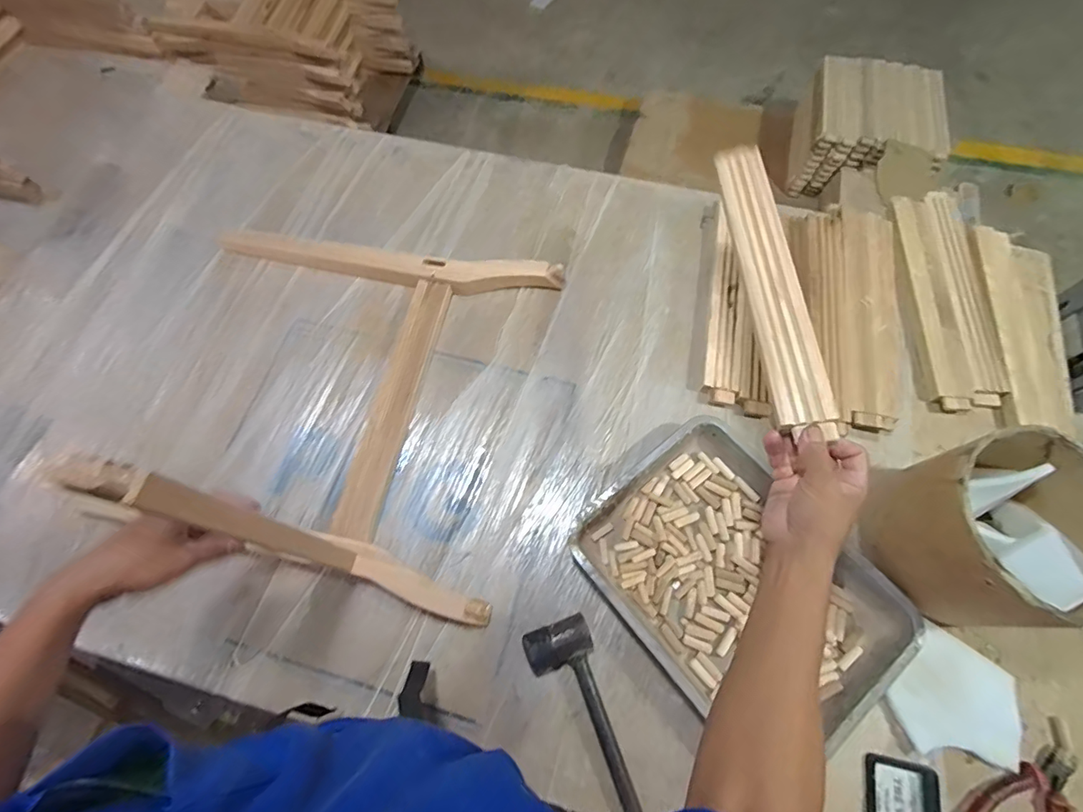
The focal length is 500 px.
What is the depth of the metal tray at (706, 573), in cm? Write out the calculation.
Endpoints: (612, 489), (853, 730)
Real size ≈ 45.7 cm
Apparent size = sqrt((853 - 612)^2 + (730 - 489)^2) = 341 px
Distance from the camera = focal length * real size / apparent size = 500 * 45.7 / 341 = 67.0 cm
